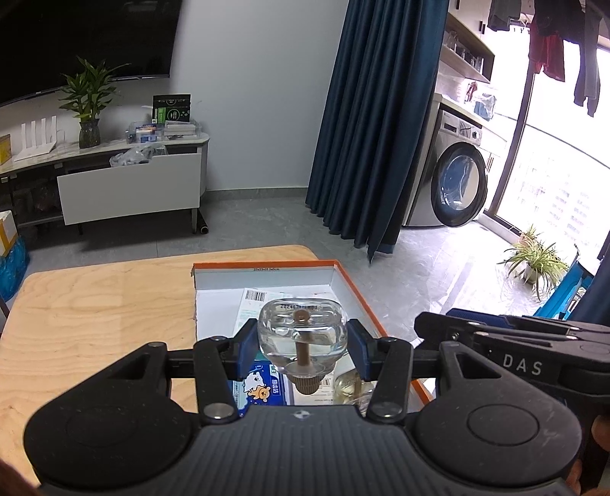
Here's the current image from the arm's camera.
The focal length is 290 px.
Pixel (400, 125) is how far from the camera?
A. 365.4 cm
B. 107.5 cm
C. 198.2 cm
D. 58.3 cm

B

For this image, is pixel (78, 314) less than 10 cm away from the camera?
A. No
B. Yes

A

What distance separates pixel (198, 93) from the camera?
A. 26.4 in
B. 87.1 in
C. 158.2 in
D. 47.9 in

D

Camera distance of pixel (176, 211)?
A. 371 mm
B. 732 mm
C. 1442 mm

C

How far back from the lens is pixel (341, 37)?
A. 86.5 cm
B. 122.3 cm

B

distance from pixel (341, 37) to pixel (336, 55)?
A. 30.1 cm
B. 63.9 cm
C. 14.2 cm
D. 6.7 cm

C

